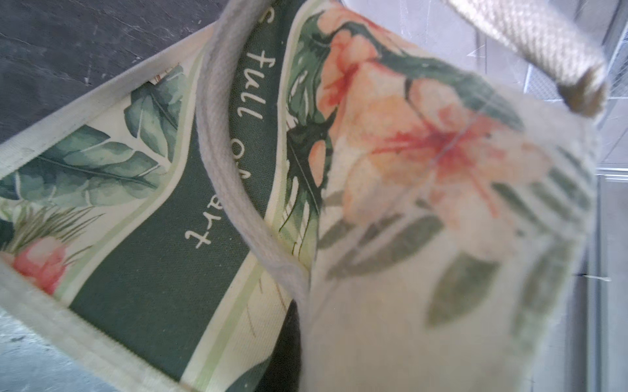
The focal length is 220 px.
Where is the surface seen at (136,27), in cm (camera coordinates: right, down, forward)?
(-16.7, -14.3, 20.6)

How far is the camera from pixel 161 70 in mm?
201

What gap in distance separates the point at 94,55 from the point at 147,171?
11.1cm

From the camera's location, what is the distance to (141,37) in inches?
8.24

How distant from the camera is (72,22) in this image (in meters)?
0.177

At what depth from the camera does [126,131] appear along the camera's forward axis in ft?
0.597

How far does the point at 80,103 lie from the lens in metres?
0.177

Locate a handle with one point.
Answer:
(220, 136)

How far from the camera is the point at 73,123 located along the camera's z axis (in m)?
0.173

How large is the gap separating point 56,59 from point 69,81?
0.015 meters

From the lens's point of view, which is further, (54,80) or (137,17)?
(137,17)

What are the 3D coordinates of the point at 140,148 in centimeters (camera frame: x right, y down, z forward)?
(-14.1, -3.1, 18.0)

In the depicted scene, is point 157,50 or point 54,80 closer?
point 54,80

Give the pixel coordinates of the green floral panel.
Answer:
(153, 271)

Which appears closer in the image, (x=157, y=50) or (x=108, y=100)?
(x=108, y=100)

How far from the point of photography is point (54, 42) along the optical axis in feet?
0.561

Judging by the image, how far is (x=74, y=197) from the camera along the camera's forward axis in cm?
15.7

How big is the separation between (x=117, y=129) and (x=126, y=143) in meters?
0.015

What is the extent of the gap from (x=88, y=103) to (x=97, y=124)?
0.018 metres
